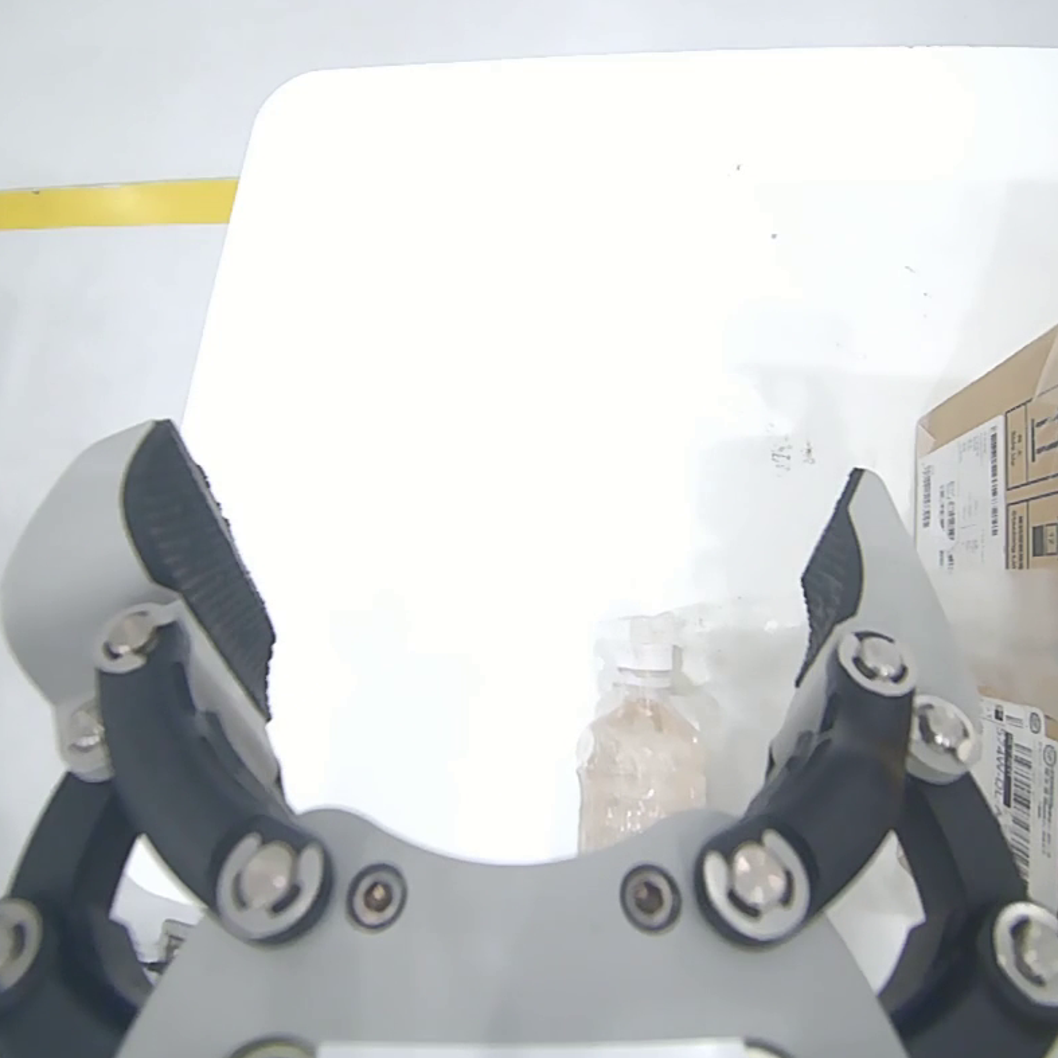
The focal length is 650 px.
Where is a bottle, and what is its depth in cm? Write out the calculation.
Position in the image: (643, 761)
Endpoints: (582, 746), (702, 746)
Size in the image = 702 − 582 = 120 px
True size ≈ 6.1 cm
Depth = focal length × true size / size in the image = 650 × 6.1 / 120 = 33.0 cm
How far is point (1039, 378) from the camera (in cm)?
21.6
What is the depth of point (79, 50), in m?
1.45
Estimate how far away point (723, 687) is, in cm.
35.2
